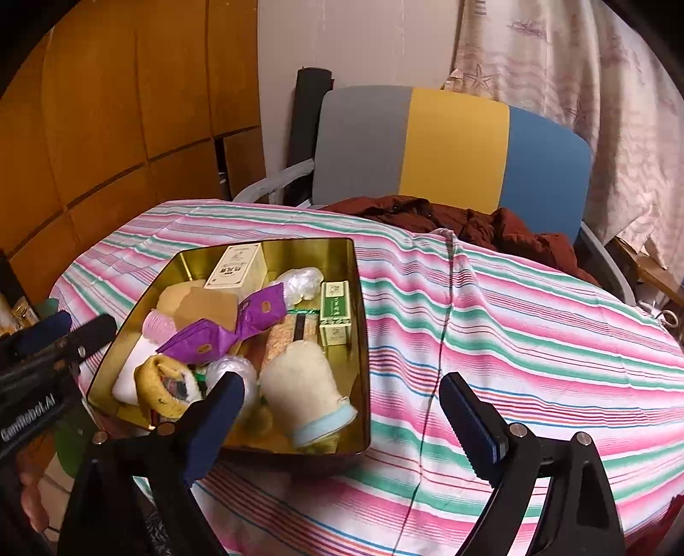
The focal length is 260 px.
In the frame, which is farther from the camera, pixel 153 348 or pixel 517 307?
pixel 517 307

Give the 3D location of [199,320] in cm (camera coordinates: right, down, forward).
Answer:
(-11.9, 1.8, 19.8)

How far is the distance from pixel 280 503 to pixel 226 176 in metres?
1.367

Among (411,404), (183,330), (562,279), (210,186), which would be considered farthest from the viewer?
(210,186)

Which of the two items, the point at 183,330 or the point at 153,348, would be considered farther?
the point at 153,348

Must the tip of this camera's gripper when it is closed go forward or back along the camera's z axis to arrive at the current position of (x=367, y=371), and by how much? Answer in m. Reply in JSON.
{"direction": "forward", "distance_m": 0.064}

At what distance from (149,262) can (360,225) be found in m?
0.434

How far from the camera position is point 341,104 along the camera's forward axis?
85.5cm

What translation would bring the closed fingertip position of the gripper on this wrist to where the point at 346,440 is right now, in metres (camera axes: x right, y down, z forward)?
(0.004, 0.083, 0.071)

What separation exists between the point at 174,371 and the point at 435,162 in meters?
0.965

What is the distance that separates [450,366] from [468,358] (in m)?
0.027

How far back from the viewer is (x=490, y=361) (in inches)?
9.64

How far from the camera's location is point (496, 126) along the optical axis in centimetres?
66.2

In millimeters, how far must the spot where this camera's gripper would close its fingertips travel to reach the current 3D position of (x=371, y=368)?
130

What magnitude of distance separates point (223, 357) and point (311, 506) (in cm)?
14.4

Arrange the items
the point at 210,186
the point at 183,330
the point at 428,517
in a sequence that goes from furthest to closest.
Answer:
the point at 210,186 > the point at 183,330 > the point at 428,517

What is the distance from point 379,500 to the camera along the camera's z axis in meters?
0.156

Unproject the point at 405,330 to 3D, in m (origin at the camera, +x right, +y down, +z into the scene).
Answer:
(0.072, 0.036, 0.289)

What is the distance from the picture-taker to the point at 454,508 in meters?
0.144

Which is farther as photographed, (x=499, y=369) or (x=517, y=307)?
(x=517, y=307)

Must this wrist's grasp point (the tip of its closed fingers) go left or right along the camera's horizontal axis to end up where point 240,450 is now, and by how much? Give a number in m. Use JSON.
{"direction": "left", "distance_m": 0.067}

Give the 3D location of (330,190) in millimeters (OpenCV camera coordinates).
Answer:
(-42, -455, 1038)

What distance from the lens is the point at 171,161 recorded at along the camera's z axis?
2.659 feet

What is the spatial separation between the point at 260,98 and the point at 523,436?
1.683 metres

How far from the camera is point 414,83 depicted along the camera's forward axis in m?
0.828

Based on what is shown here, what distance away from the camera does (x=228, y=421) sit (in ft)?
0.286

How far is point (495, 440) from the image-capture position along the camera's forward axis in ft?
0.206
